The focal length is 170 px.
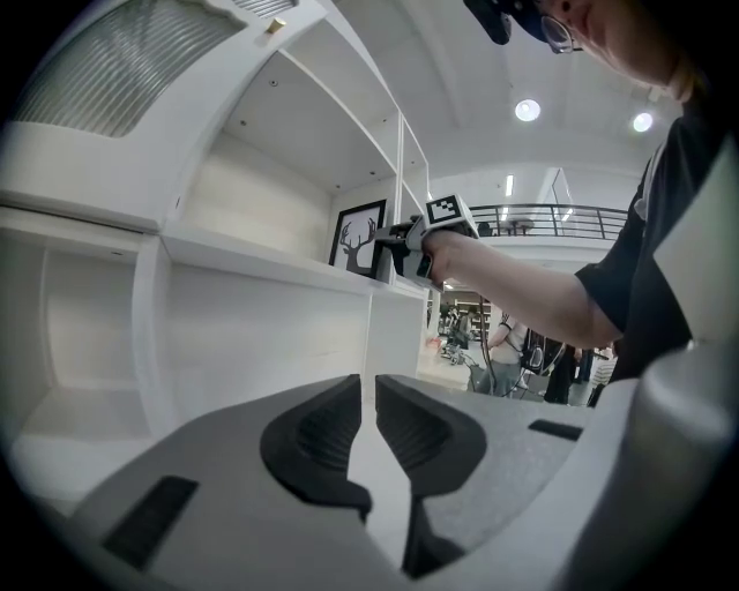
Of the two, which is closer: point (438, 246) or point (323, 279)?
point (438, 246)

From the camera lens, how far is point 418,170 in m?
0.696

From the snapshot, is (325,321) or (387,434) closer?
(387,434)

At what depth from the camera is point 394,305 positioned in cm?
72.3

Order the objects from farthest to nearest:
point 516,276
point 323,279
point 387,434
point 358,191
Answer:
1. point 358,191
2. point 323,279
3. point 516,276
4. point 387,434

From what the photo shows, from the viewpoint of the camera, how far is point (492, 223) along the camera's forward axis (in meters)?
3.672

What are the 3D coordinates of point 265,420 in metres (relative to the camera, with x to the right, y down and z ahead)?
(-0.043, 0.053, 0.056)

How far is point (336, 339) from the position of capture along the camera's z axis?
0.624 m

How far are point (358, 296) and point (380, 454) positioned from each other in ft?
1.888

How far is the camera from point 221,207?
0.934ft

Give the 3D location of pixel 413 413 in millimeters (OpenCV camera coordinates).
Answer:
(22, 60, 74)

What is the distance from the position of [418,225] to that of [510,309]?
19.6cm

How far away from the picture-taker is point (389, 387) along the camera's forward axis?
94mm

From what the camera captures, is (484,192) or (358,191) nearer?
(358,191)

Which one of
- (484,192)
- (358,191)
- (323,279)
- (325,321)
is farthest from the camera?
(484,192)

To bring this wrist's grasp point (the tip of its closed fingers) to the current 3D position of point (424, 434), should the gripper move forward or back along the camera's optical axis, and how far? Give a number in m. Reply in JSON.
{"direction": "back", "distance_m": 0.043}

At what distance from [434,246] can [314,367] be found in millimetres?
509

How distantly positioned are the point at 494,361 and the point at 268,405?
1685 mm

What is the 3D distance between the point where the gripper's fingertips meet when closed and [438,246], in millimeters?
228

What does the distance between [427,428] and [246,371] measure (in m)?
0.456

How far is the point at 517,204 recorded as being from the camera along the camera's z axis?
10.116ft

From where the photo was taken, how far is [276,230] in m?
0.404

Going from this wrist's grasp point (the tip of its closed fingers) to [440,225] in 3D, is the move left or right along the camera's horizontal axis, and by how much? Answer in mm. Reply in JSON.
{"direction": "right", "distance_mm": 106}

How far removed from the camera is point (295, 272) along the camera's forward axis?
261 millimetres

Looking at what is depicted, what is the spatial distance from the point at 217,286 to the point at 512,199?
535.8 centimetres

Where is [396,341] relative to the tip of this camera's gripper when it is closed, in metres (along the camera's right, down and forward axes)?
(0.109, 0.147, 0.592)

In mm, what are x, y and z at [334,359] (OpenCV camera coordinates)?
(-126, 248, 616)
